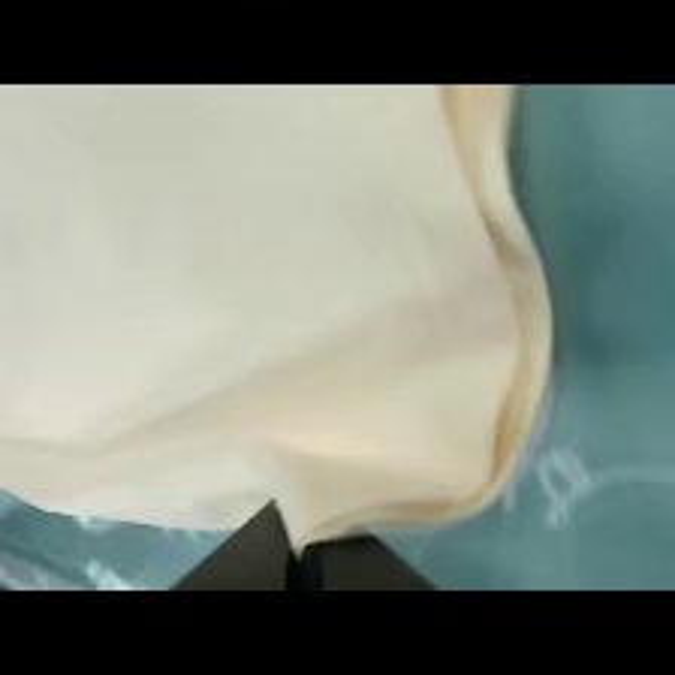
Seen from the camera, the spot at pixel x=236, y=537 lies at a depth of 15.6 centimeters.
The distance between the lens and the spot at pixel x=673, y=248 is 13.3 centimeters.
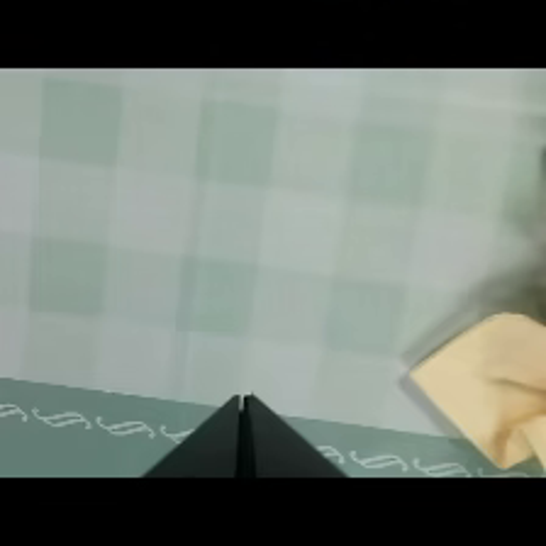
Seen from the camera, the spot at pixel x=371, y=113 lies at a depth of 28.9 centimeters.
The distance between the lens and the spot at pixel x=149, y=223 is 30.1 centimeters.
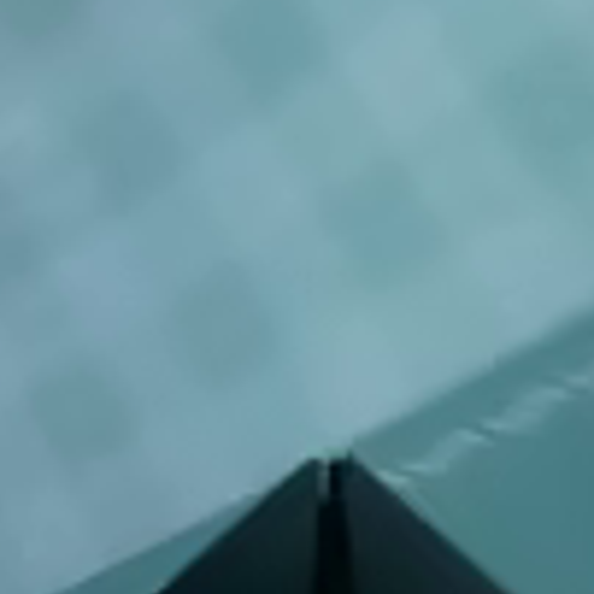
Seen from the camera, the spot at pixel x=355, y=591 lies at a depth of 15.9 centimeters.
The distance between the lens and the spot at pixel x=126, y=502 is 55.1 centimeters.
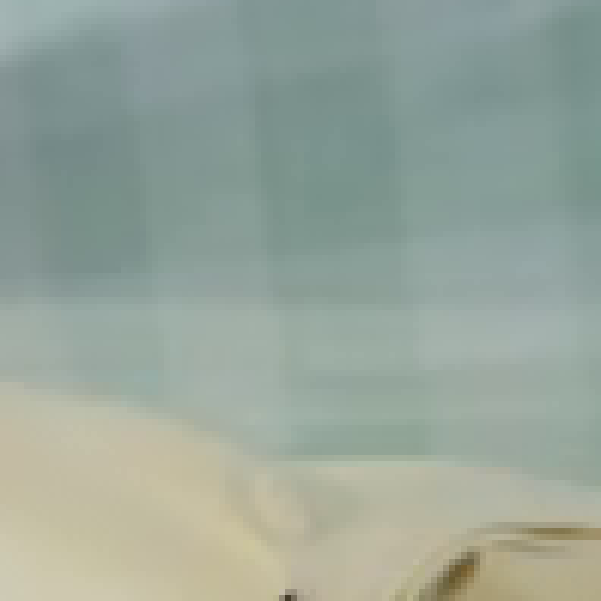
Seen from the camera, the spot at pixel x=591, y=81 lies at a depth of 27.0 centimeters.
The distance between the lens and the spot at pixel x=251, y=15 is 32.3 centimeters.
